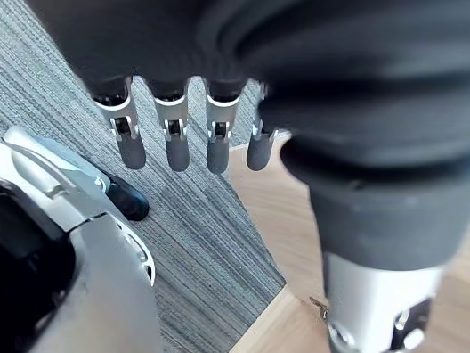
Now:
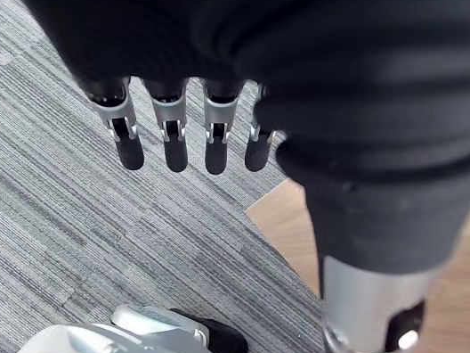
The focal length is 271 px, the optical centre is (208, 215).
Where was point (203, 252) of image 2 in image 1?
[169, 187]
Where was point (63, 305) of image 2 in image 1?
hidden
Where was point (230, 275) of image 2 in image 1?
[191, 211]
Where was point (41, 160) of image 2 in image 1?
out of view
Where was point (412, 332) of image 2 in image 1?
on the gripper
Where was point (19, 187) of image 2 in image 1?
out of view
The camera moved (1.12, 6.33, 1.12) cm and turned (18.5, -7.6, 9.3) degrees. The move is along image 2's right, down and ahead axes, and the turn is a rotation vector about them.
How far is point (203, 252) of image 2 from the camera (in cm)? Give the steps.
In image 1: (169, 187)
Lens distortion: small
Without the rotation = (169, 187) rotated by (-18.5, 7.6, -9.3) degrees = (208, 279)
Disparity in y = 279 − 252 = 27 px
Pixels from centre = 279 − 215 = 64 px
Depth = (focal length × move down − pixels from centre × move ahead) ÷ disparity = (271 × 6.33 − 64 × 1.12) ÷ 27 = (1715.43 − 71.68) ÷ 27 = 1643.75 ÷ 27 = 60.9 cm
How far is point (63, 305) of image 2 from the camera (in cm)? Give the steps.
In image 1: hidden, so can't triangulate
Depth by eye ≈ 53.4 cm
